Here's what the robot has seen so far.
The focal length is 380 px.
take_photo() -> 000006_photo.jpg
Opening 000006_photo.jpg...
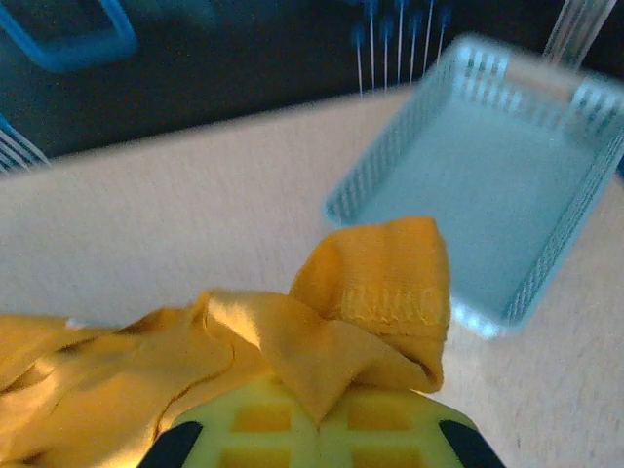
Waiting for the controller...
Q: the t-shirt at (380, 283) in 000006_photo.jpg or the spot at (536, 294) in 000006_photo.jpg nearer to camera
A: The t-shirt at (380, 283) in 000006_photo.jpg.
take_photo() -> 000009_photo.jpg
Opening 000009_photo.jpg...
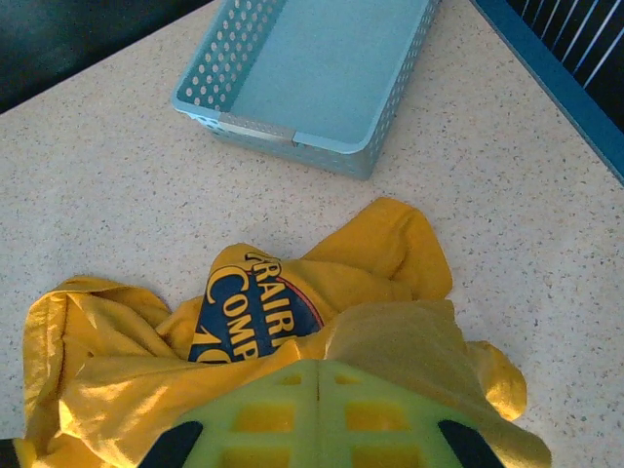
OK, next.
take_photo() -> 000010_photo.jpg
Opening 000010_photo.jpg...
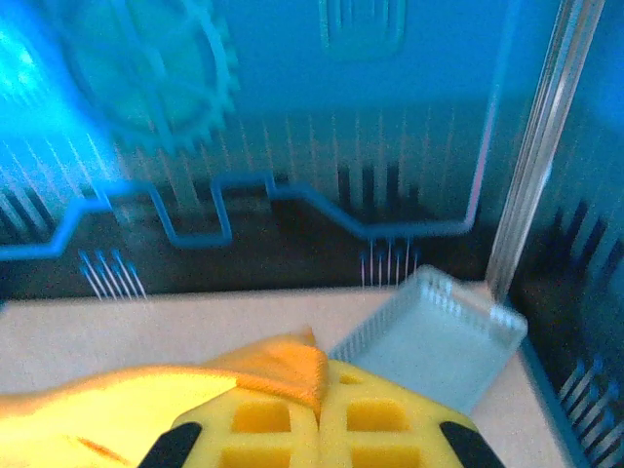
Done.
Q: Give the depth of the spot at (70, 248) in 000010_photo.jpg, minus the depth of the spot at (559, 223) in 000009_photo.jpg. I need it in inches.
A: 17.8 inches.
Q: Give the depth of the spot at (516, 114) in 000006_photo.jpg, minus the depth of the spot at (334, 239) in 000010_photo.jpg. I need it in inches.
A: -11.4 inches.
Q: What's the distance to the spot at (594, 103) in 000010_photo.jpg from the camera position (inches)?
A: 19.4 inches.
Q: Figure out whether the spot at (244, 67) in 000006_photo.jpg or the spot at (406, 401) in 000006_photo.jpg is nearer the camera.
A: The spot at (406, 401) in 000006_photo.jpg.
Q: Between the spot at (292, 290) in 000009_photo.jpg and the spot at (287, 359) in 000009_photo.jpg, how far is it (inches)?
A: 2.7 inches.
